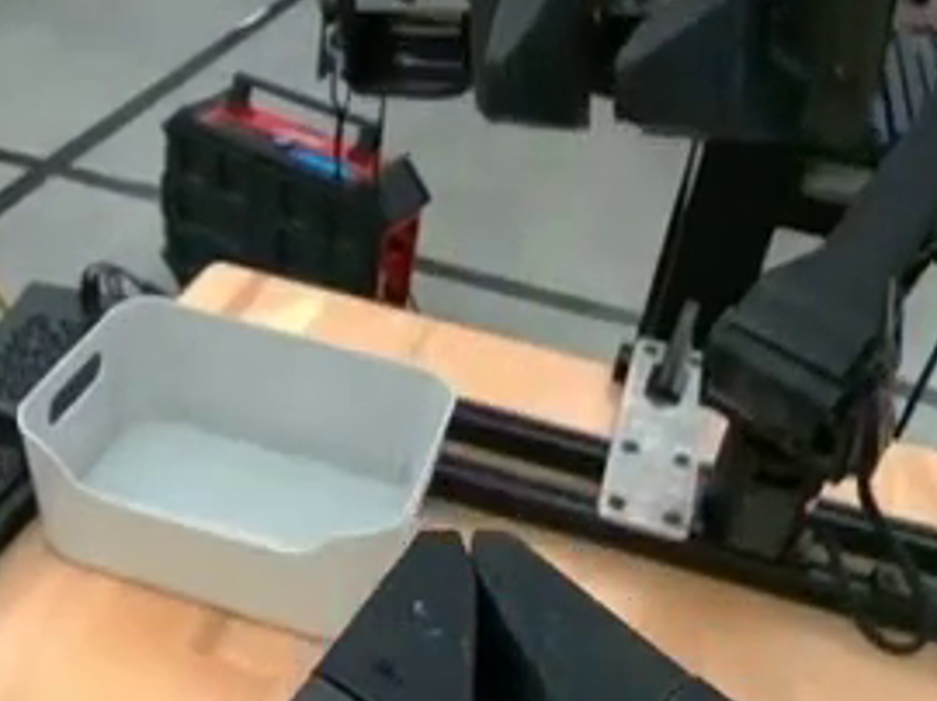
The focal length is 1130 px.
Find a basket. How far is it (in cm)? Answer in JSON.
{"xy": [230, 477], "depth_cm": 62.4}
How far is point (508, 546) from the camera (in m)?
0.102
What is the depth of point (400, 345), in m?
0.745
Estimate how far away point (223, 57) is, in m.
3.427
